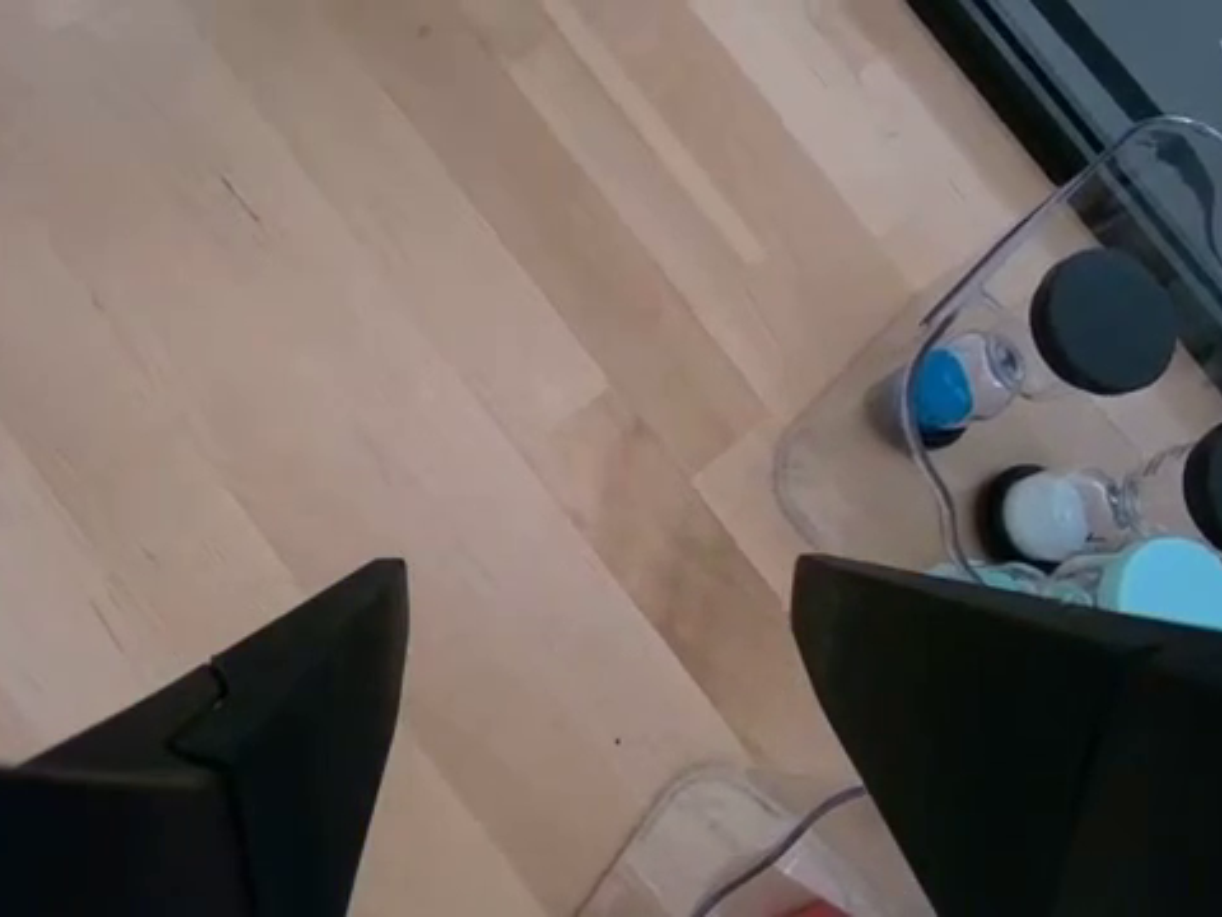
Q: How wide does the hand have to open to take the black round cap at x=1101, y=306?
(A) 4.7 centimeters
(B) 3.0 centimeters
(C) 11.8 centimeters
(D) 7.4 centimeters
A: A
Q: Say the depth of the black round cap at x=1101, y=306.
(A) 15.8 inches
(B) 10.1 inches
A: B
